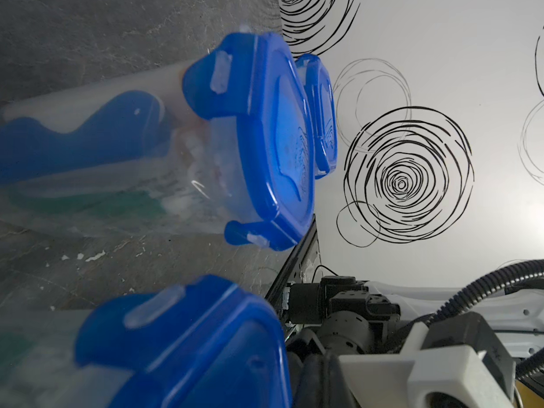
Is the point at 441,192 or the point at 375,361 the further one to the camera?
the point at 441,192

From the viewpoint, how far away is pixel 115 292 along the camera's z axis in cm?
22.7

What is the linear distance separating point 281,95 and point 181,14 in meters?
0.252

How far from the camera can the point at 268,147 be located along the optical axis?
0.341 ft

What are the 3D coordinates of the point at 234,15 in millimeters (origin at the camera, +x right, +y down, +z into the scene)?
(-50, -249, 420)

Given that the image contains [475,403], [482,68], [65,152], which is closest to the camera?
[475,403]

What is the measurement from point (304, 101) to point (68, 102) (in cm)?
10.9

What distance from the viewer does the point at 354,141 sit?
69.5 centimetres

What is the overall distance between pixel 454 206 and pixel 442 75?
29.1 cm

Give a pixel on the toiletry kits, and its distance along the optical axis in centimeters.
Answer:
(82, 143), 13.6 centimeters

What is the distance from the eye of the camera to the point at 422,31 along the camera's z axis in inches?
23.01

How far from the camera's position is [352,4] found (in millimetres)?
618

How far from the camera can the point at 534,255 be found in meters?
0.629

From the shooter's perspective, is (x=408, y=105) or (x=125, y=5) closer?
(x=125, y=5)

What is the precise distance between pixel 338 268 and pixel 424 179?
32.0 cm

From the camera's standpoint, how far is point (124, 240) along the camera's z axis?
0.235 metres

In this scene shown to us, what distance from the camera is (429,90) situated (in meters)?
0.610

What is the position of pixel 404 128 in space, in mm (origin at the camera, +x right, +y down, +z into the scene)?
(314, -167, 649)
